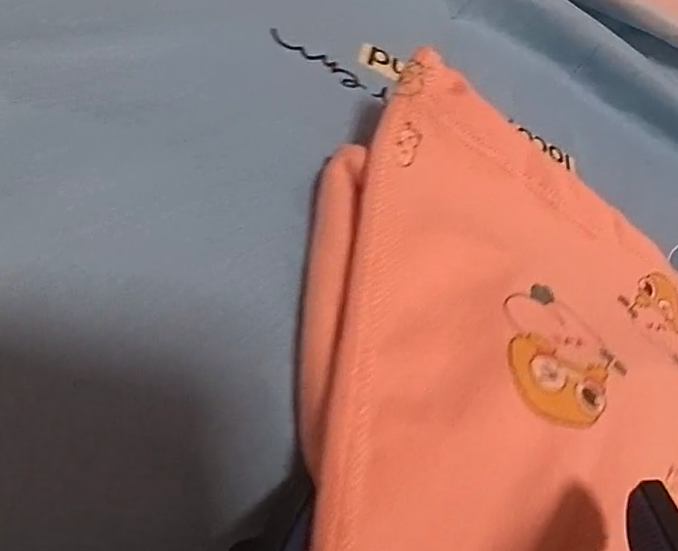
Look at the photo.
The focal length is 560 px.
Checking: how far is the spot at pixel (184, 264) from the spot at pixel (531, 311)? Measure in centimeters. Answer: About 9.3 centimeters
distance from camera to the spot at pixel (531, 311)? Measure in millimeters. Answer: About 149 millimeters
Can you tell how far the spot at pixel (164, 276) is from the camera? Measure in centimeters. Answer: About 12.0 centimeters
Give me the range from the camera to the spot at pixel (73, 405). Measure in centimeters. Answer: About 9.9 centimeters
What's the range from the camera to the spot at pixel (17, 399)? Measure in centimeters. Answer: About 9.5 centimeters
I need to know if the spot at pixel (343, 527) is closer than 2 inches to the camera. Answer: No
